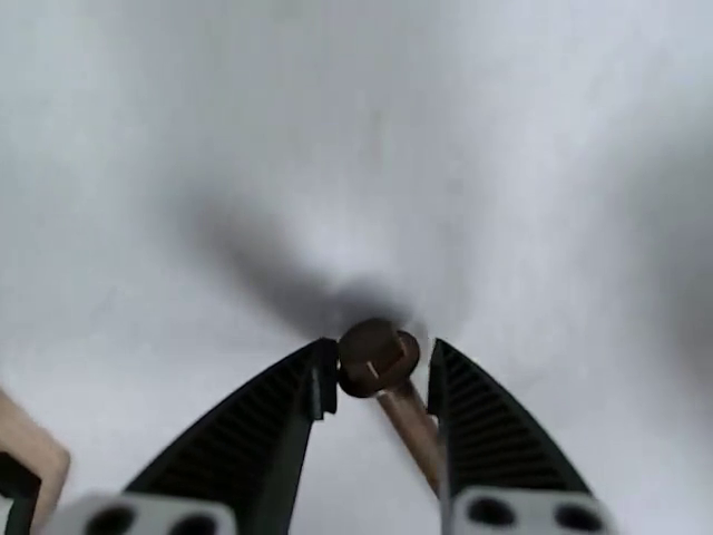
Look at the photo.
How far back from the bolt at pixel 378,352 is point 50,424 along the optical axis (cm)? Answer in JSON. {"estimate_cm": 2.1}
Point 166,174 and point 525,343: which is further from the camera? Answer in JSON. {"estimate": "point 525,343"}
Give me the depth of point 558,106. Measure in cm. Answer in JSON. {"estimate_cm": 12.0}
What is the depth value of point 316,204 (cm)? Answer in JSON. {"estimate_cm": 12.6}
